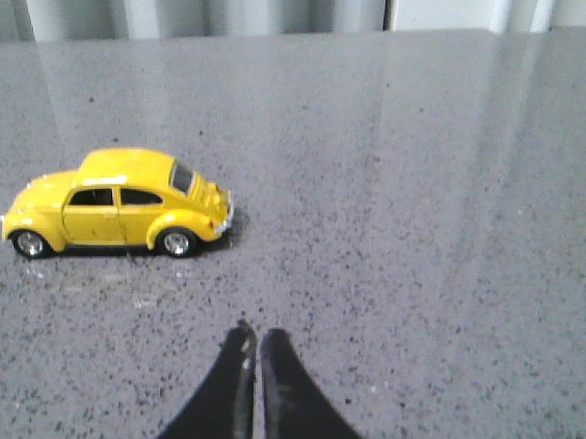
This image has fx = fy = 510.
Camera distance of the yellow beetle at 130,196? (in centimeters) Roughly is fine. 23
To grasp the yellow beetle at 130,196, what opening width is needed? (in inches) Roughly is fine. 2
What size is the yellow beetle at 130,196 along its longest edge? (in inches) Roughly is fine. 4
